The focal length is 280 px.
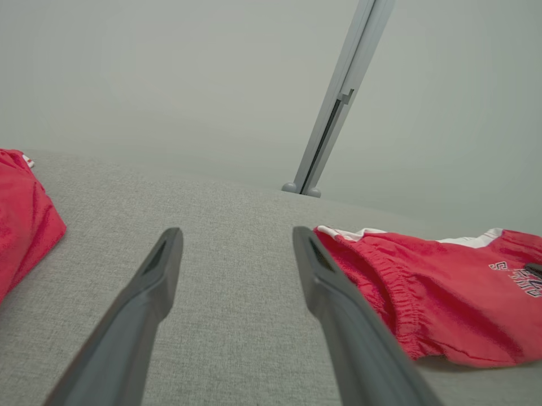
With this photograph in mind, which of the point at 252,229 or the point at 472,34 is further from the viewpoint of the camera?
the point at 472,34

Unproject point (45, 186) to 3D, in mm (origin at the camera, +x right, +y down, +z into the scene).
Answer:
(-247, -18, 279)

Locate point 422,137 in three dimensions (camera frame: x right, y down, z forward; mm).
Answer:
(376, -164, 731)

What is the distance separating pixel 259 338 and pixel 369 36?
64.7 centimetres

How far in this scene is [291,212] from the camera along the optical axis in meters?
0.37

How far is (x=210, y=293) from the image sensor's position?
0.700 feet

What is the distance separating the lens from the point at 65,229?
0.22m

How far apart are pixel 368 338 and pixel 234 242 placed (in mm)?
222

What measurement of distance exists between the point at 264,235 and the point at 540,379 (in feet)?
0.89

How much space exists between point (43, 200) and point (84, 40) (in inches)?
20.49

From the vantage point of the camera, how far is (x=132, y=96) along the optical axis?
61.8 centimetres

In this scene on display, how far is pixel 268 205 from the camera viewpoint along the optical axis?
0.37 metres

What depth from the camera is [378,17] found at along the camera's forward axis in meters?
0.59

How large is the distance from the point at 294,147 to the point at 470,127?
433 millimetres

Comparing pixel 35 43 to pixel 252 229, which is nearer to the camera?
pixel 252 229

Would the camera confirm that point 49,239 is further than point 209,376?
Yes

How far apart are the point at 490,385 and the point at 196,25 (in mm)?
694

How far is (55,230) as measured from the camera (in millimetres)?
210

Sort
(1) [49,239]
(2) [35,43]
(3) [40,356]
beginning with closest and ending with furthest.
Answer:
(3) [40,356] → (1) [49,239] → (2) [35,43]

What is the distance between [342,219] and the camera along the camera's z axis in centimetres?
39.3

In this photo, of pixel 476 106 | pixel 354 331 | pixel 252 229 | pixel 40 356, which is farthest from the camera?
pixel 476 106

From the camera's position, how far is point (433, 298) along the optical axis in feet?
0.80

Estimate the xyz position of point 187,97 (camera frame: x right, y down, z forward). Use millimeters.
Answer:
(-191, -243, 632)
